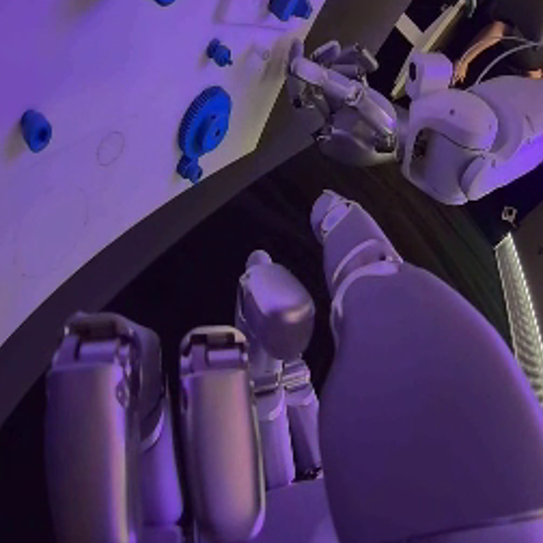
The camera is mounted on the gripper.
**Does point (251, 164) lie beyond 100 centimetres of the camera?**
No.

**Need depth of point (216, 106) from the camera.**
26.2 centimetres.

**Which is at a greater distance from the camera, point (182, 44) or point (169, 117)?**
Point (169, 117).

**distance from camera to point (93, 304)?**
29.6 centimetres.

